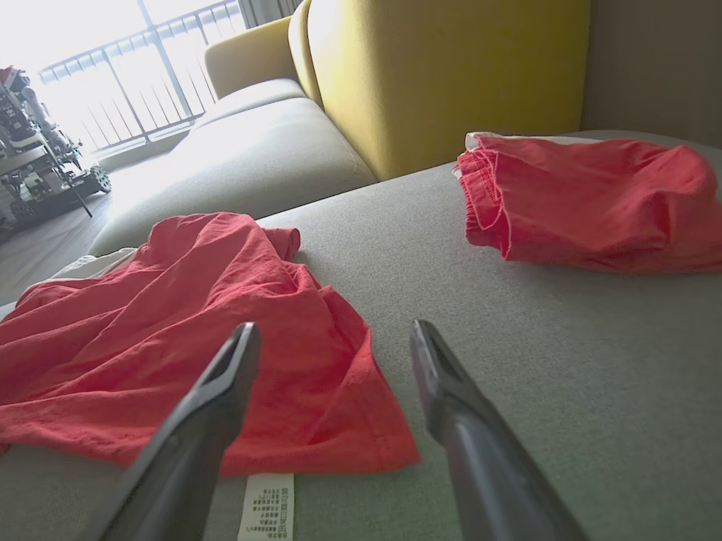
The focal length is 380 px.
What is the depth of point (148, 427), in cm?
20.0
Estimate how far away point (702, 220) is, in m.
0.193
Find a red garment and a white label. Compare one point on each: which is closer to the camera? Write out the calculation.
Red garment: at (603, 205), depth: about 22.0 cm
White label: at (265, 518), depth: about 16.4 cm
Depths: 16.4 < 22.0
Closer: white label
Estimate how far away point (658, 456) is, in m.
0.143
